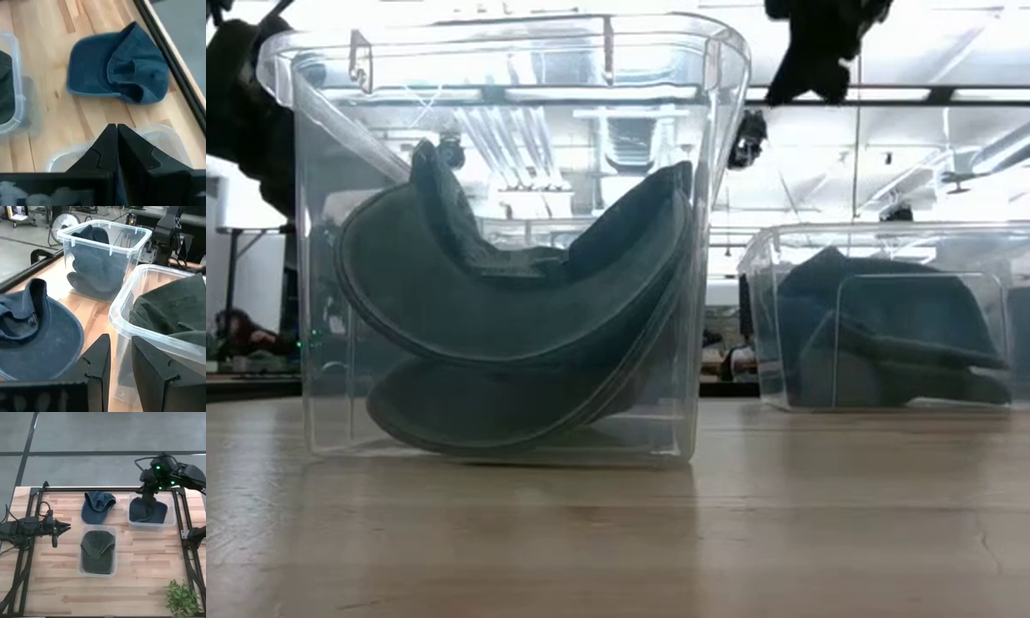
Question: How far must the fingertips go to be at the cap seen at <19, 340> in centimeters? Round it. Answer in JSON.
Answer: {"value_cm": 27}

